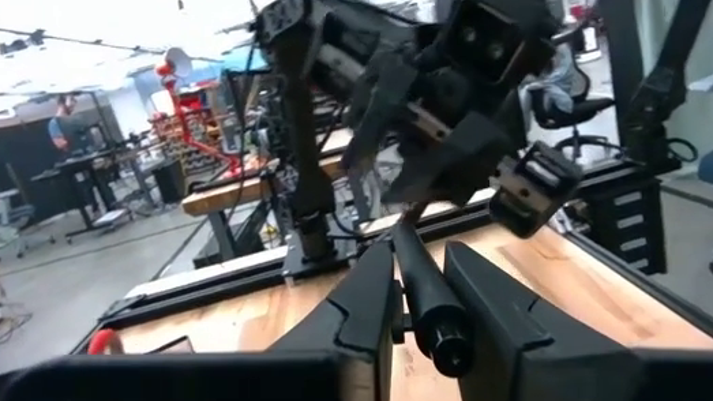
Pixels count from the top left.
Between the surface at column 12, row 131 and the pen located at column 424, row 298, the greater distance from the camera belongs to the surface at column 12, row 131.
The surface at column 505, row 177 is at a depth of 26.1 centimetres.
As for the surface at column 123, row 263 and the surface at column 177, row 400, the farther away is the surface at column 123, row 263.
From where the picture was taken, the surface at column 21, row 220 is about 502.4 centimetres away.
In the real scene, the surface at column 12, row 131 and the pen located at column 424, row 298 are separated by 599.7 centimetres, point to point.
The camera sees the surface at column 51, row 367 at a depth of 3.6 centimetres.
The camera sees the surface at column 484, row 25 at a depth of 24.2 centimetres.
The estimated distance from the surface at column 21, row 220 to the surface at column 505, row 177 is 606.7 centimetres.
